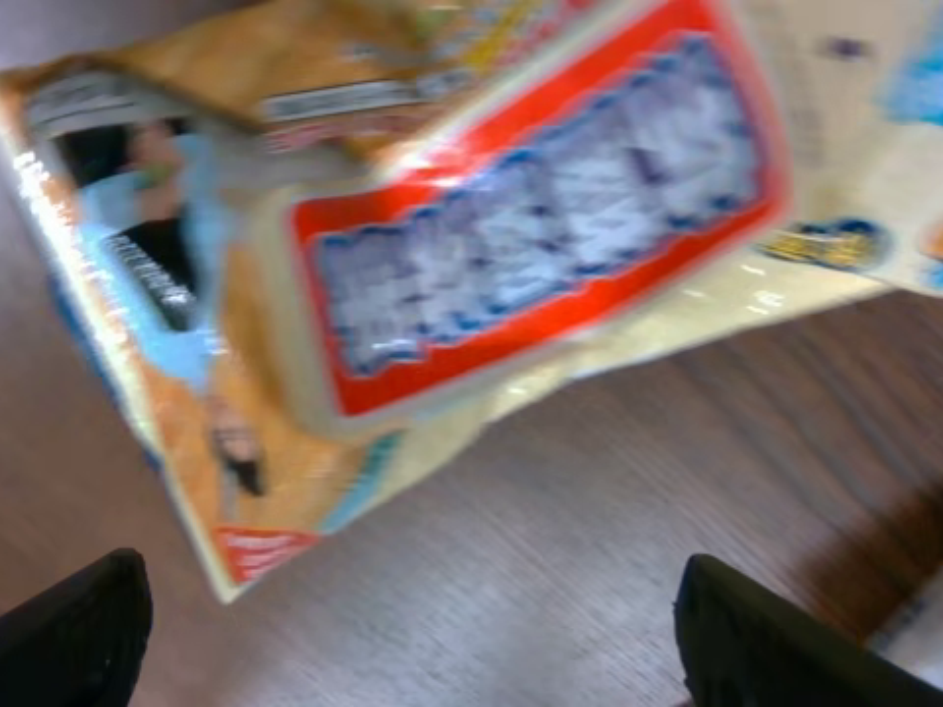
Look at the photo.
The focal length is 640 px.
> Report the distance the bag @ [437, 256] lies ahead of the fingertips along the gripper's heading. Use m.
0.047 m.
